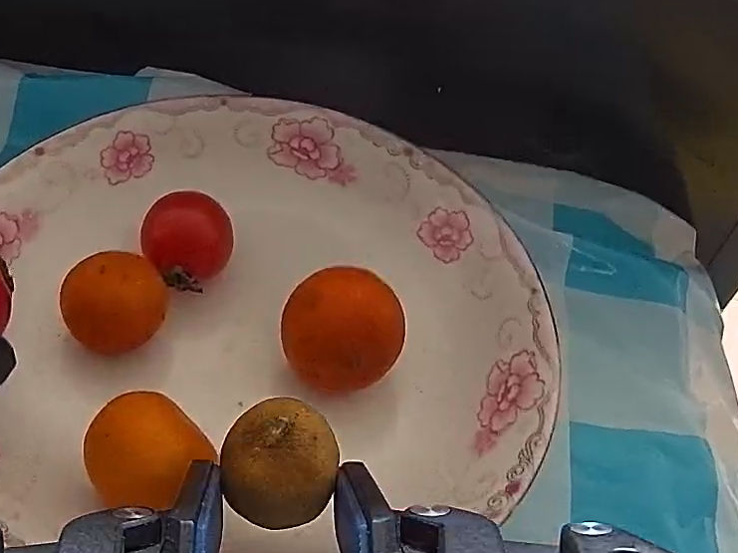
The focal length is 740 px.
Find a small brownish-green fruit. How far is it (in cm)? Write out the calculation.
Pixel: (280, 460)
Edge pixels: (263, 528), (293, 397)
Size in the image = √((293 - 263)² + (528 - 397)²) = 134 px
True size ≈ 2.5 cm
Depth = focal length × true size / size in the image = 740 × 2.5 / 134 = 13.8 cm
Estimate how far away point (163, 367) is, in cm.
20.7
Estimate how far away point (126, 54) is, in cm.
27.8
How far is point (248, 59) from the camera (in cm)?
26.9
